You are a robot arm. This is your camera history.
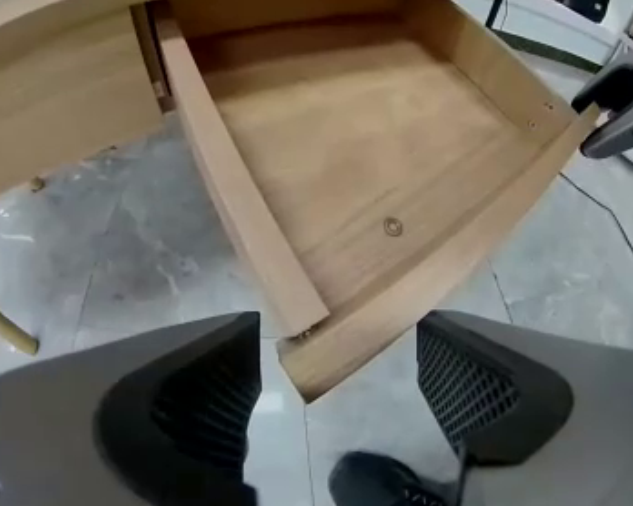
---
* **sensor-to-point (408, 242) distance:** 0.190 m.
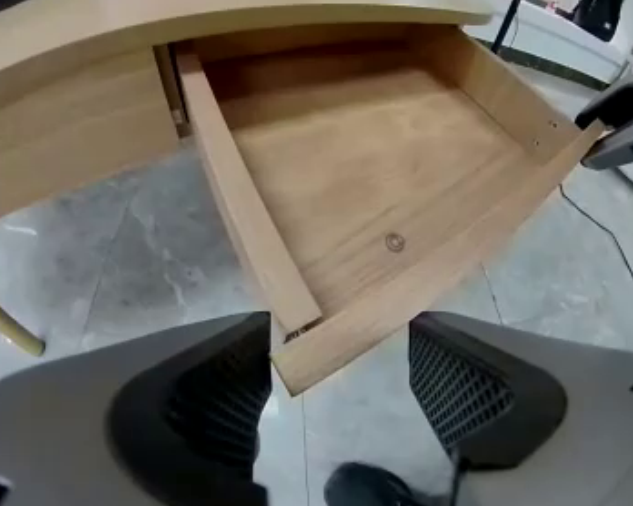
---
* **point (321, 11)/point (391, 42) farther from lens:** Point (391, 42).
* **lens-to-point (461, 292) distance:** 0.541 m.
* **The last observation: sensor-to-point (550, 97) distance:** 1.078 m.
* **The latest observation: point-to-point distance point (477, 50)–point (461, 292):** 0.461 m.
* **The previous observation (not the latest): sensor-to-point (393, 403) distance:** 0.426 m.
